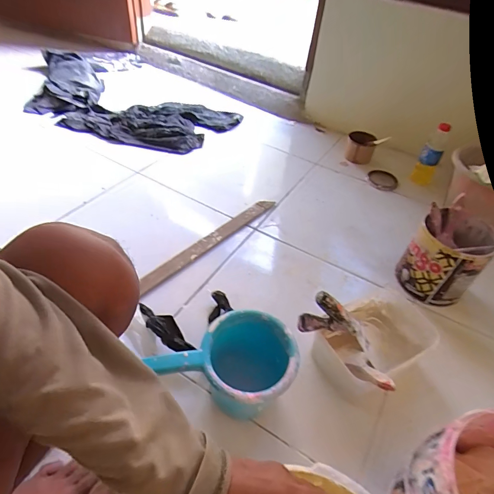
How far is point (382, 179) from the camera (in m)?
1.096
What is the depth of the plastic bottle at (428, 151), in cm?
105.7
